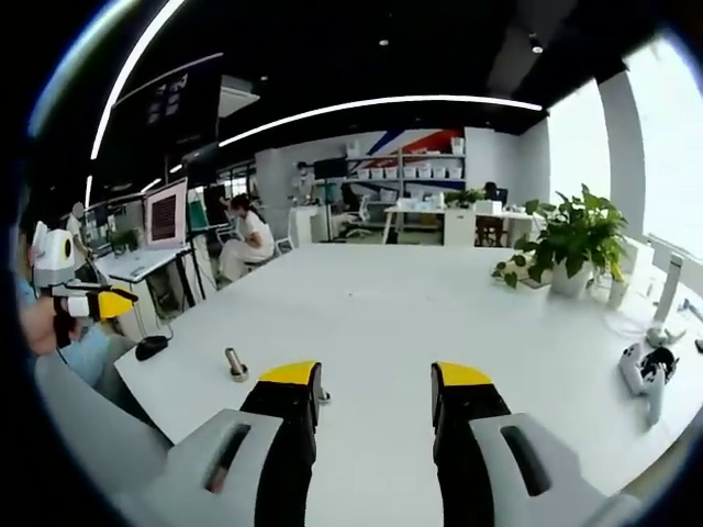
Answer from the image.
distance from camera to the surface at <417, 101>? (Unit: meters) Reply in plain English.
The surface at <417, 101> is at a depth of 4.19 m.
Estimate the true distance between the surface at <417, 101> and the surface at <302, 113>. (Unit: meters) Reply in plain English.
Straight-line distance, the surface at <417, 101> to the surface at <302, 113>: 2.52 m.
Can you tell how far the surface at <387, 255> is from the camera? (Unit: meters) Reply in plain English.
In this image, the depth of the surface at <387, 255> is roughly 1.05 m.
